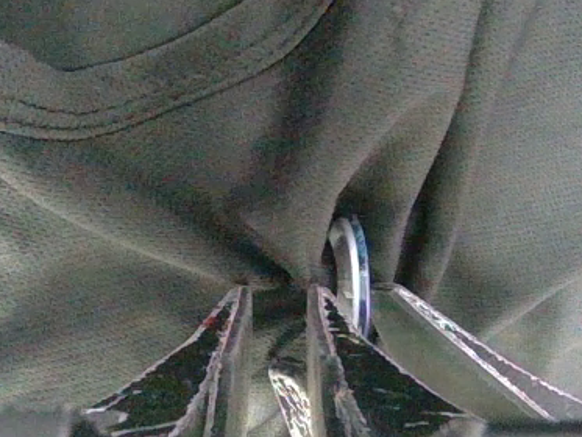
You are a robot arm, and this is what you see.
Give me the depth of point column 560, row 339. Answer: 24.6cm.
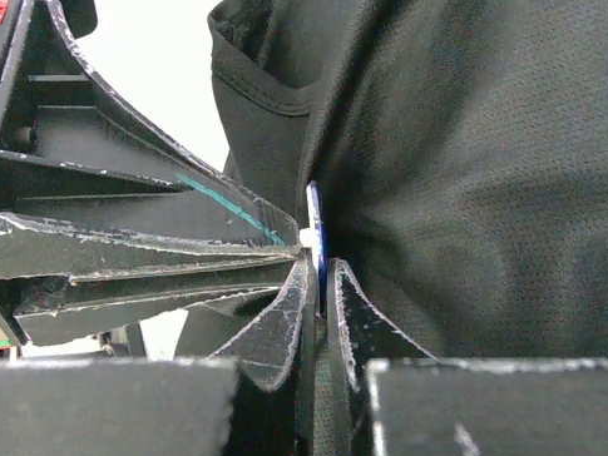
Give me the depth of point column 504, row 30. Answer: 13.0cm.
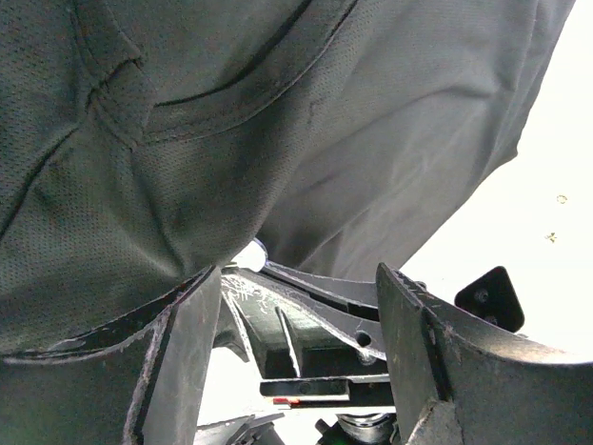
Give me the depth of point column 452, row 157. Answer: 36.7cm.
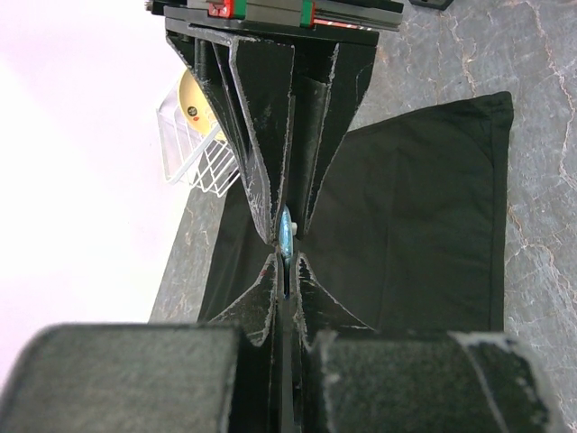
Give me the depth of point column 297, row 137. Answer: 15.6cm.
